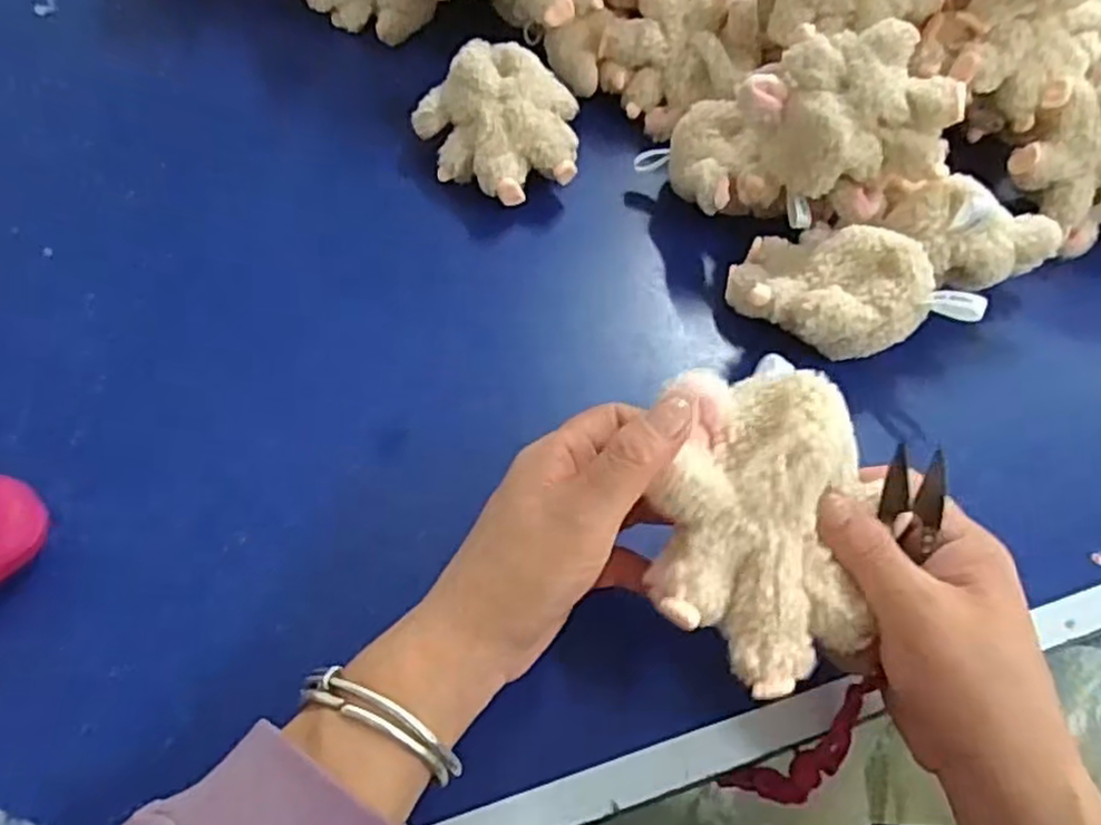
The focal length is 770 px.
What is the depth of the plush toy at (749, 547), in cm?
32.0
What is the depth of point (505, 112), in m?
0.514
